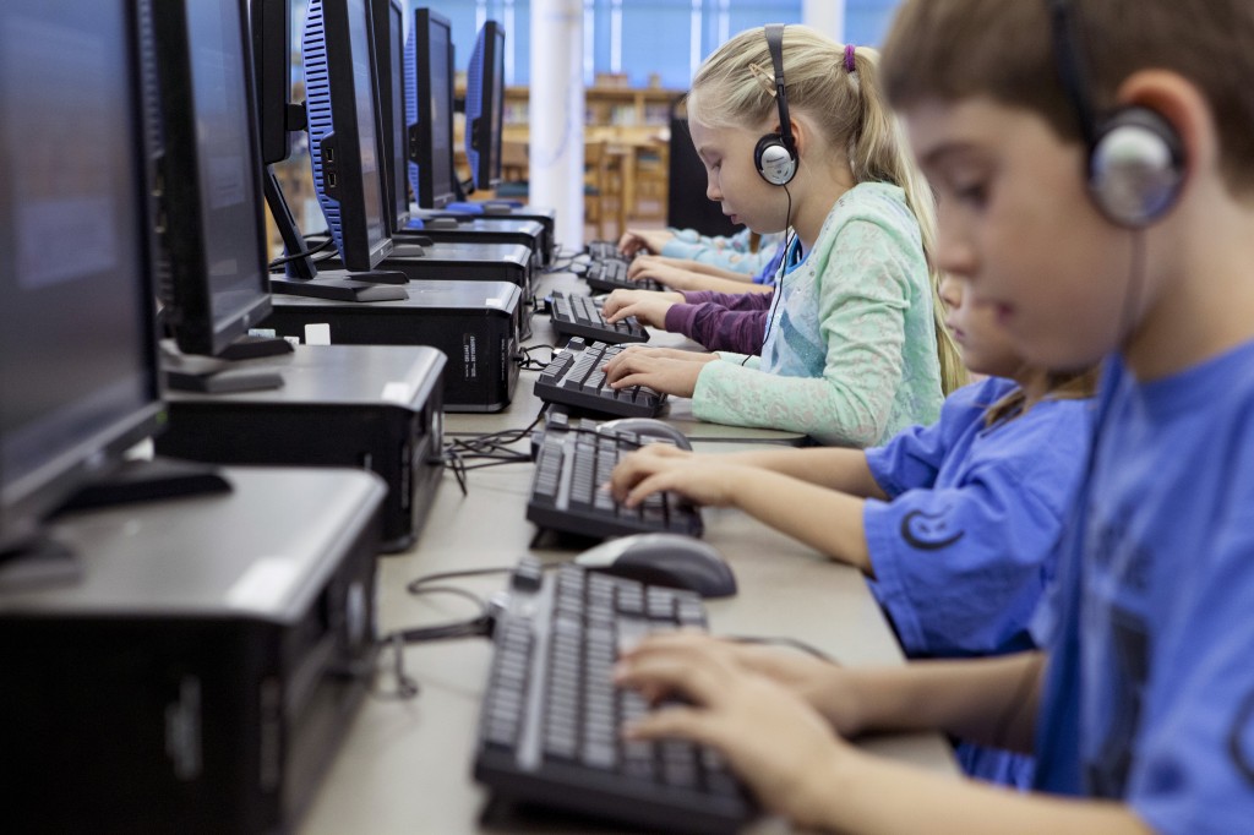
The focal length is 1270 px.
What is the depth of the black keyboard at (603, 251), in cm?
378.1
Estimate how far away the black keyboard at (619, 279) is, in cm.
302.3
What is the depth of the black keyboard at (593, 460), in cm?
115.7
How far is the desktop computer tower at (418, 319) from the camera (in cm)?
168.4
